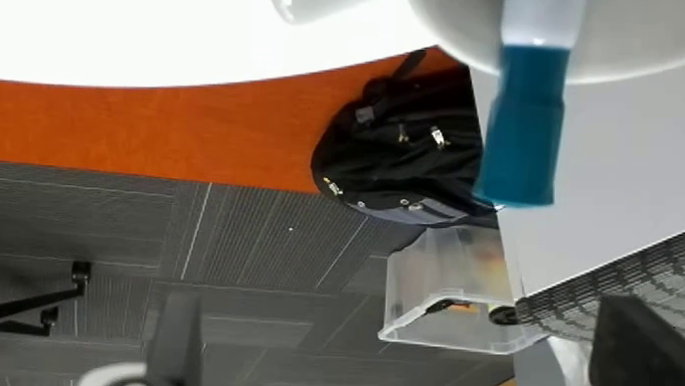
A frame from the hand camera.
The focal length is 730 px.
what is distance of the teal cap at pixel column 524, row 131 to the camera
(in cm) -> Approximately 15.5cm
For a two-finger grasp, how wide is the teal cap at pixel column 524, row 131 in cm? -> Approximately 1.5cm
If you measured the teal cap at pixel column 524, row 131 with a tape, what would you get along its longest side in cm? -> Approximately 3.4cm
